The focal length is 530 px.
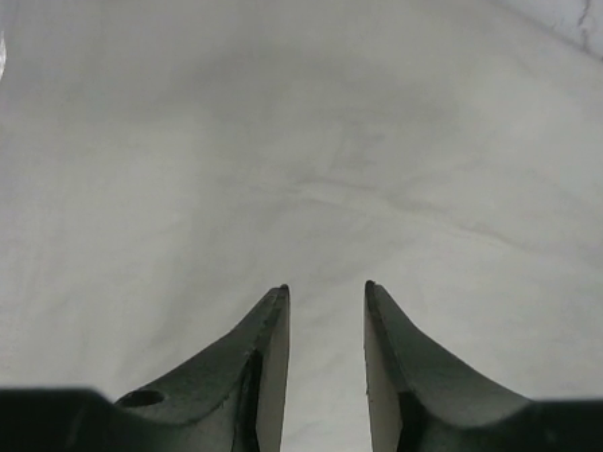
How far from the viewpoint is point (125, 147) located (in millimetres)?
196

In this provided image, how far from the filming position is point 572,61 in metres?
0.234

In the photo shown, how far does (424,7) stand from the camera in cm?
20.7

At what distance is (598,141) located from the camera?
0.836ft

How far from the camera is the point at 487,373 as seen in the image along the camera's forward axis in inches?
11.56

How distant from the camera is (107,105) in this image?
7.46 inches

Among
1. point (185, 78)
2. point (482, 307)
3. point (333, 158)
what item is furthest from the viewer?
point (482, 307)

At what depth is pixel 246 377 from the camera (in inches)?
3.34

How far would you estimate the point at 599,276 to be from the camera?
29.0cm

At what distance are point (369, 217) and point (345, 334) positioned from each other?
0.061 meters

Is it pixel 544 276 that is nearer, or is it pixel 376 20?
pixel 376 20

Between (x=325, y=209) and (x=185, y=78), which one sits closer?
(x=185, y=78)

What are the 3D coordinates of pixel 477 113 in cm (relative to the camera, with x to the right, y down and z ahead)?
(7.8, -5.0, 23.0)

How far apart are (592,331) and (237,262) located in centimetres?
22.3

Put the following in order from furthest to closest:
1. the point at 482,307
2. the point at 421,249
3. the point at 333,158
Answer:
the point at 482,307 → the point at 421,249 → the point at 333,158

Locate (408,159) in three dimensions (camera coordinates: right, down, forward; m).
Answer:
(0.047, -0.029, 0.230)

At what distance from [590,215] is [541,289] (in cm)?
4.7

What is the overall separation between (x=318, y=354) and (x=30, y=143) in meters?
0.153

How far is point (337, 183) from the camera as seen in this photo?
0.225 m

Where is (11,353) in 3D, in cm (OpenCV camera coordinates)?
(-11.5, 5.1, 21.3)

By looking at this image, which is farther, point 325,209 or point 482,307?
point 482,307

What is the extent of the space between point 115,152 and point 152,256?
44 mm

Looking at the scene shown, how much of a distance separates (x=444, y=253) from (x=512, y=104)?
7.6cm
